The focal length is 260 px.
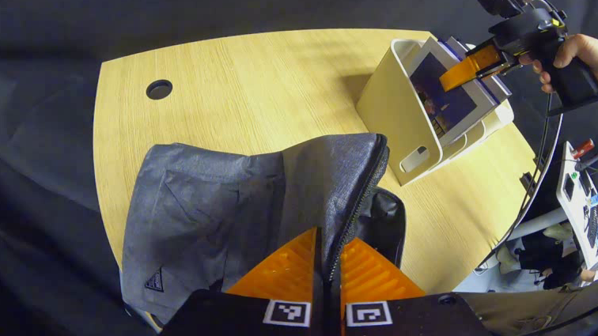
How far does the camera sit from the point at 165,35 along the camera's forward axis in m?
0.431

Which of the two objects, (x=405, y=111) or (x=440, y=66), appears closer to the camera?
(x=440, y=66)

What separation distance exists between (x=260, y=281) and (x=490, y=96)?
1.232 feet

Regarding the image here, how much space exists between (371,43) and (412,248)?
0.640 m

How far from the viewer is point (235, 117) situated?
1.464ft

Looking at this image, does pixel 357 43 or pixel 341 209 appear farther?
pixel 357 43

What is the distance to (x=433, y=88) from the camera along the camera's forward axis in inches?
13.96

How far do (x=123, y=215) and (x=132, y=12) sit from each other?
42.4 cm

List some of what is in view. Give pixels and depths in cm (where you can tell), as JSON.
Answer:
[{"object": "white desk", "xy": [578, 203]}, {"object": "bag", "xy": [213, 199], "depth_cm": 35.1}, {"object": "light wooden table", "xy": [244, 88], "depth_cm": 47.7}]

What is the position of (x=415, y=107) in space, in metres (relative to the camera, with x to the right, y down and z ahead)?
(0.188, -0.108, 0.366)

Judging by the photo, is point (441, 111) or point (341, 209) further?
point (441, 111)

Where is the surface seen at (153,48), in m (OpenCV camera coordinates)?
(-0.347, -0.292, 0.450)

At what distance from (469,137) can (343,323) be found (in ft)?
1.776

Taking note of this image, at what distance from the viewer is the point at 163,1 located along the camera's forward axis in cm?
33.4

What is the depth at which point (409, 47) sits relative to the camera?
39.6 centimetres

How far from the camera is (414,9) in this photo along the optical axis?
571 mm

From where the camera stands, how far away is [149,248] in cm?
29.1

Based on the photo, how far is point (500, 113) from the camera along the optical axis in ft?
1.372
